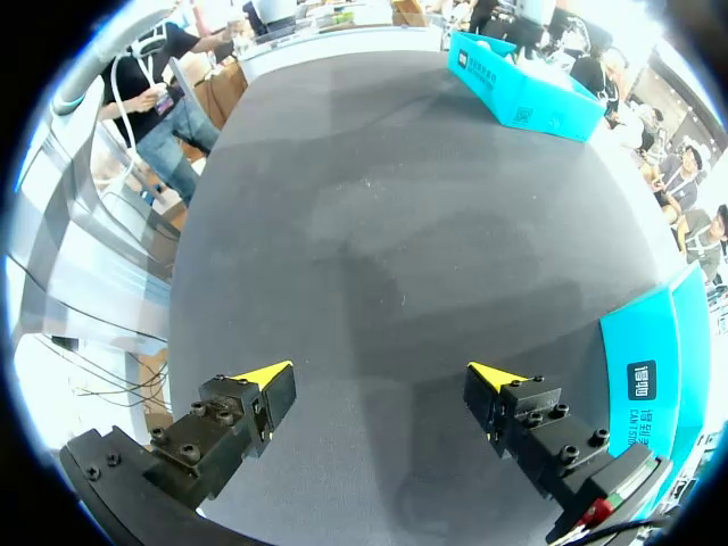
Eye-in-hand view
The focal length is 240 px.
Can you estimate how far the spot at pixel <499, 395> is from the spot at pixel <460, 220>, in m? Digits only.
0.263
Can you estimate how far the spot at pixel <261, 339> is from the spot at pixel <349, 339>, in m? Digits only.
0.108
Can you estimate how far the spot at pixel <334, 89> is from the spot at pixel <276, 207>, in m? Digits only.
0.389
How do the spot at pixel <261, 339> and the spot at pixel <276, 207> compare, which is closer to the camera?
spot at pixel <261, 339>
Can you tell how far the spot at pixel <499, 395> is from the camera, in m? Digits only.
0.072
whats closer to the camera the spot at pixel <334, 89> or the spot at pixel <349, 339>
spot at pixel <349, 339>
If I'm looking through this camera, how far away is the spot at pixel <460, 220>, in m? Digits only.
0.297
